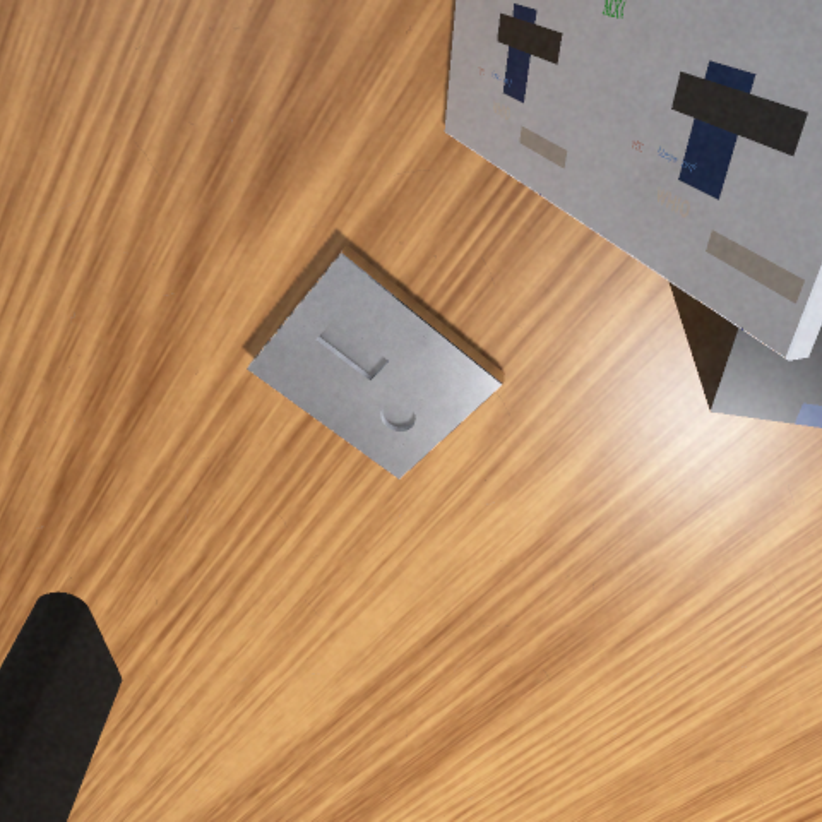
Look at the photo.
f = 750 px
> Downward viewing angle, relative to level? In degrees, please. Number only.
56
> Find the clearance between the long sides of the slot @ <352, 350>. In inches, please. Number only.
0.5
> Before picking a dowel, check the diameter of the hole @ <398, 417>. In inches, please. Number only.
0.6
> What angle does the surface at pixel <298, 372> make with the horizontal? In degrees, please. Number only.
0
